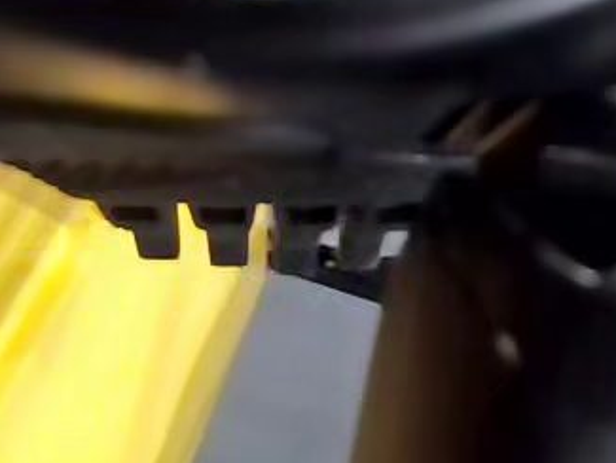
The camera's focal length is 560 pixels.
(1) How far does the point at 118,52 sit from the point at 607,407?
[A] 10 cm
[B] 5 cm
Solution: [B]
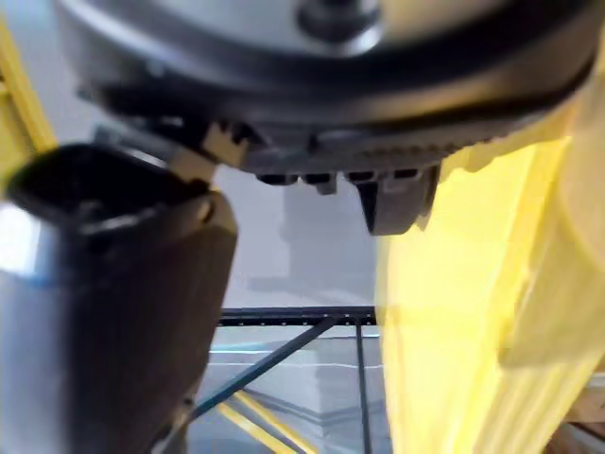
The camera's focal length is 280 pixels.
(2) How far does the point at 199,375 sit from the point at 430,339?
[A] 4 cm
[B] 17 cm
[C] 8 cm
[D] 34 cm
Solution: [B]
